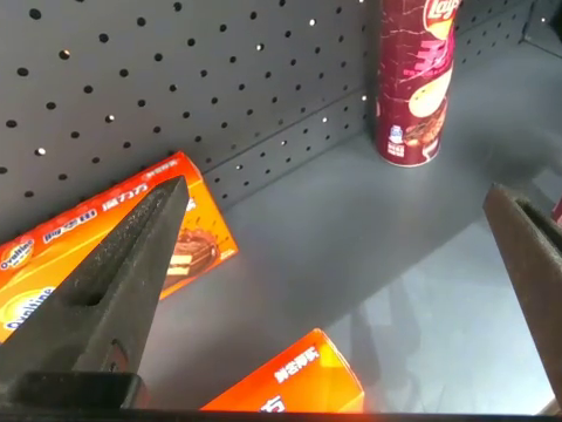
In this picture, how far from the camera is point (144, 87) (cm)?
The depth is 25 centimetres.
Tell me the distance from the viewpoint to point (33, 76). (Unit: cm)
21 centimetres or so.
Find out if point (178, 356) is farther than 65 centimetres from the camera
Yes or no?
no
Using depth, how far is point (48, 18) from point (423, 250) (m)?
Approximately 0.29 metres.
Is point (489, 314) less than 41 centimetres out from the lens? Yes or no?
yes
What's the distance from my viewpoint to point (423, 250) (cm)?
Estimated at 32 centimetres.
